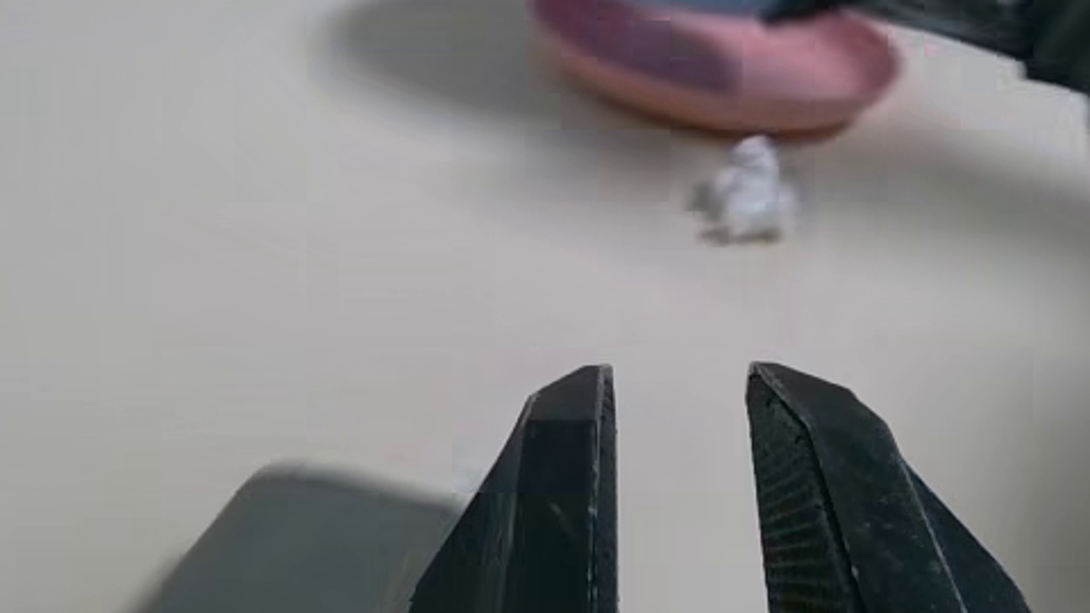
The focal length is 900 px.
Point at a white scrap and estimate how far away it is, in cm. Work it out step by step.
Location: (745, 203)
Edges: (729, 164), (764, 238)
Apparent span = sqrt((764 - 729)^2 + (238 - 164)^2) = 82 px
Real span: about 3.3 cm
Distance from the camera = focal length * real span / apparent span = 900 * 3.3 / 82 = 36.2 cm
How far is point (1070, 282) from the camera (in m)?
0.349
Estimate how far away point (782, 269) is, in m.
0.324
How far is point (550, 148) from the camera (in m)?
0.372
